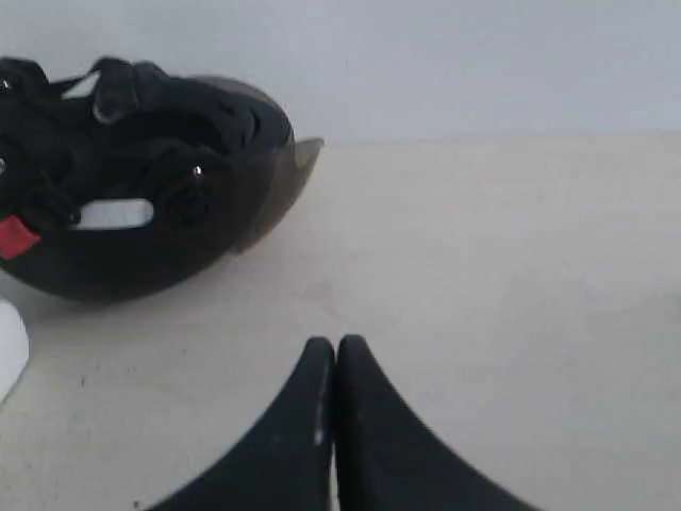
Q: If the small red buckle seen at (17, 238) is dragged toward the black helmet seen at (133, 213), which side of the small red buckle seen at (17, 238) leads, right or left?
A: right
Q: Moving from the black helmet seen at (133, 213) to the small red buckle seen at (17, 238), does the horizontal pixel coordinate increase?
A: no
